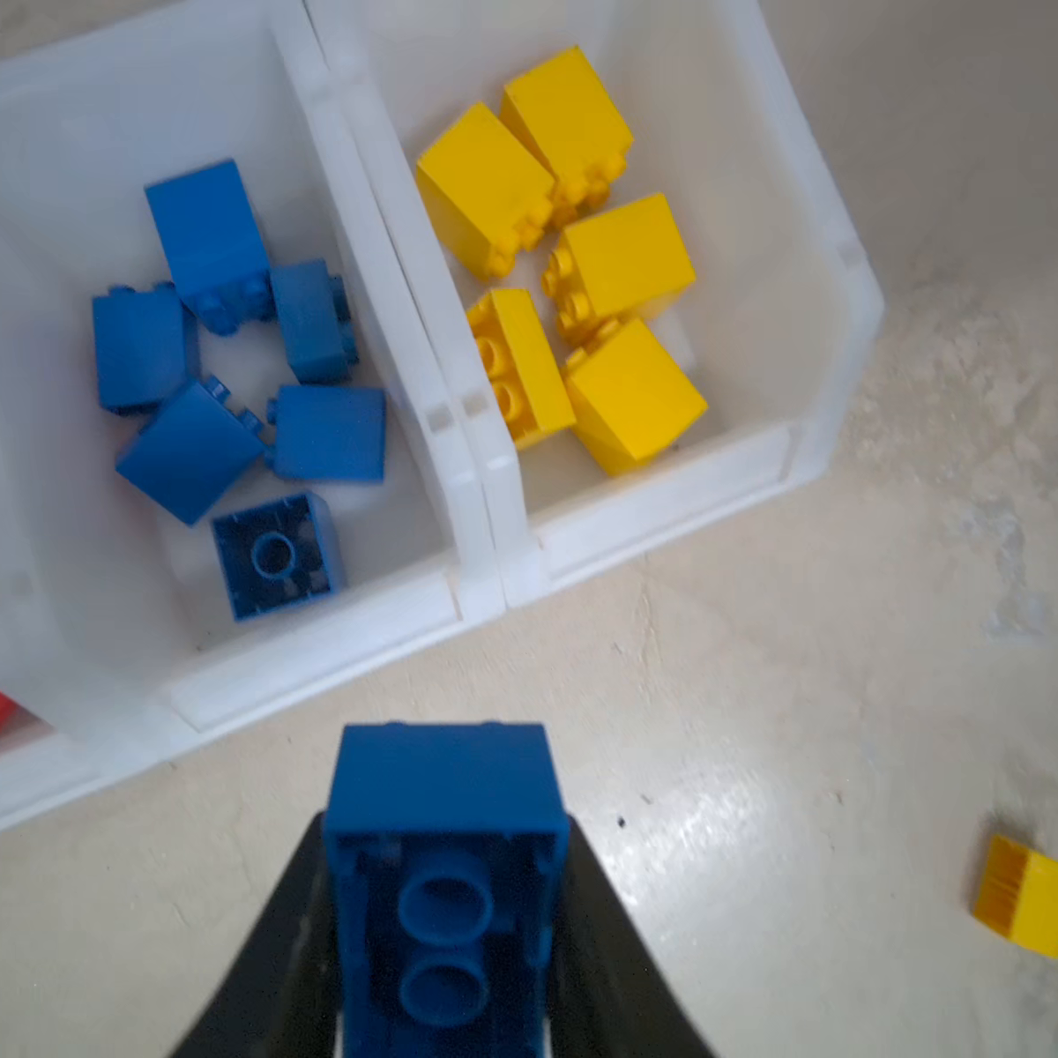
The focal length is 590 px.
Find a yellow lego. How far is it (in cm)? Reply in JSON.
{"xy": [484, 185], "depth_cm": 20.2}
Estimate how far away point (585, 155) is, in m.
0.20
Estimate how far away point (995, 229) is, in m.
0.25
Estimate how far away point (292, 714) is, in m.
0.22
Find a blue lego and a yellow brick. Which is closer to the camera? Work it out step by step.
Blue lego: pixel (443, 824), depth ≈ 7.3 cm
Yellow brick: pixel (561, 115), depth ≈ 20.4 cm
Compare the depths: 7.3 < 20.4
Answer: blue lego
